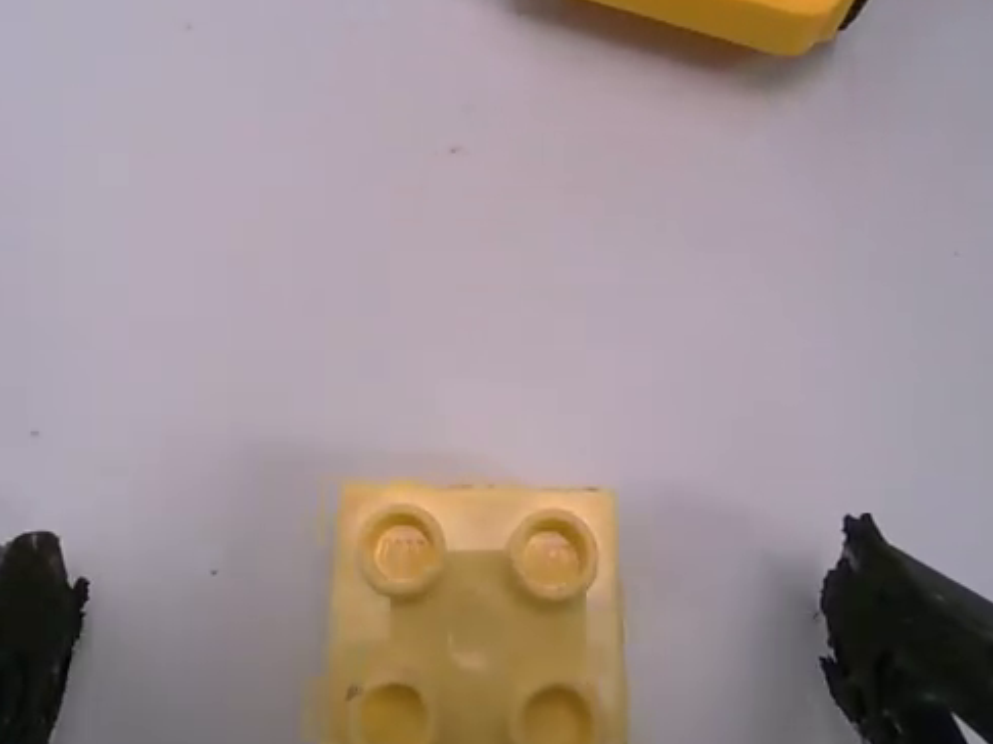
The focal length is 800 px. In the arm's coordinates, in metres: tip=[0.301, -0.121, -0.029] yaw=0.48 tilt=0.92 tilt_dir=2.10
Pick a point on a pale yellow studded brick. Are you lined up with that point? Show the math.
Pale yellow studded brick: pixel (475, 653)
Where the gripper would land if lowered straight down: (444, 581)
Error right in the image ~ 0.004 m
Error up in the image ~ -0.008 m
Image right, in the arm's axes = (cos(yaw), sin(yaw)) = (cos(0.48), sin(0.48)) = (0.887, 0.462)
Image up, in the arm's axes = (-sin(yaw), cos(yaw)) = (-0.462, 0.887)
Move = error right * image right + error up * image up = 0.004 * (0.887, 0.462) + (-0.008) * (-0.462, 0.887) = (0.007, -0.005) m
Goal = tip + move = (0.301, -0.121) + (0.007, -0.005) = (0.308, -0.126) m
Length of the move = sqrt(0.007**2 + (-0.005)**2) = 0.009 m
Lined up (within 0.02 m)? 0.009 < 0.02, so yes
